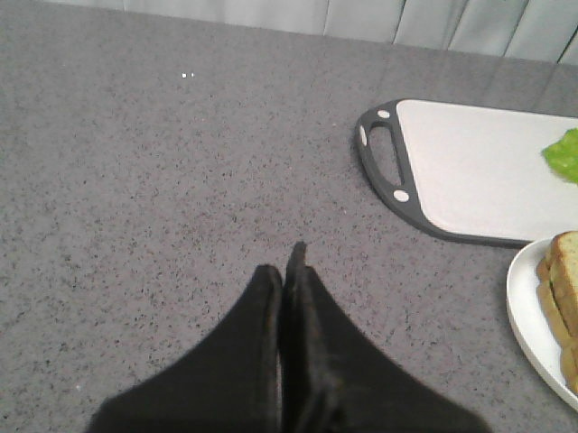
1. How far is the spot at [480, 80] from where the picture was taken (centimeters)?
The camera is 65.0 cm from the spot at [480, 80].
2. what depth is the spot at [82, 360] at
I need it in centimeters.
That's 29.5 cm.
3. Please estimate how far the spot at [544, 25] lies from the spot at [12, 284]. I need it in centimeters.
Estimated: 77.3 cm.
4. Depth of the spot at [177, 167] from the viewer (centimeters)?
Looks like 44.0 cm.
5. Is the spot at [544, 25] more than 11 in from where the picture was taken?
Yep
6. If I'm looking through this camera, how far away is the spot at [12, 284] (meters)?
Around 0.329 m.
